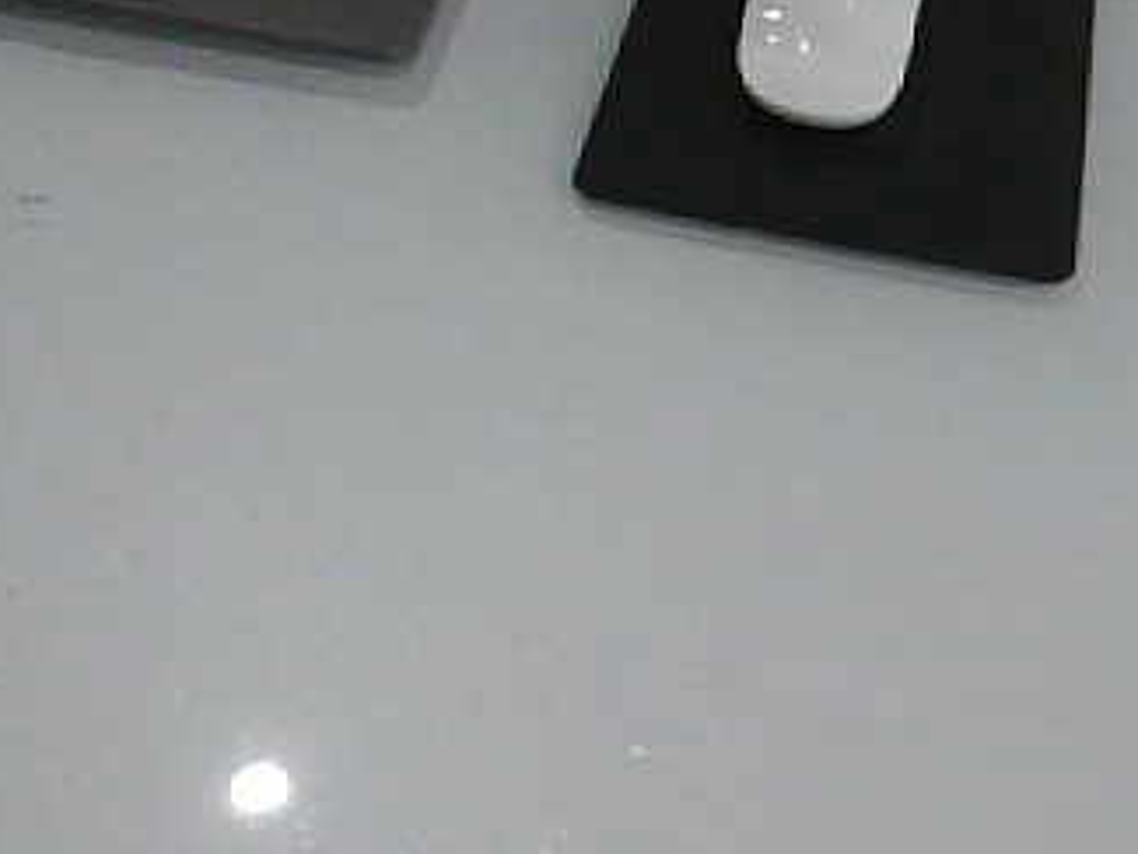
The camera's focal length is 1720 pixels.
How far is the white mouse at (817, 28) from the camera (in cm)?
58.4
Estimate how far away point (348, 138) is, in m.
0.557
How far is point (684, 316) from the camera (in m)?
0.524
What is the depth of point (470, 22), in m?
0.601
